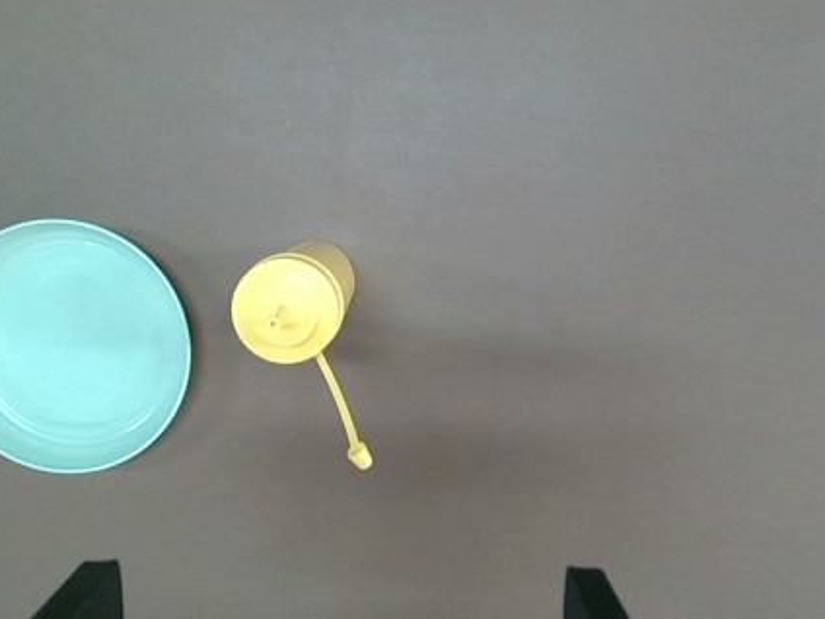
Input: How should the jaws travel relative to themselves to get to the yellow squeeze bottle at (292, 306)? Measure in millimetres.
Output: 46 millimetres left, 32 millimetres up and 264 millimetres forward
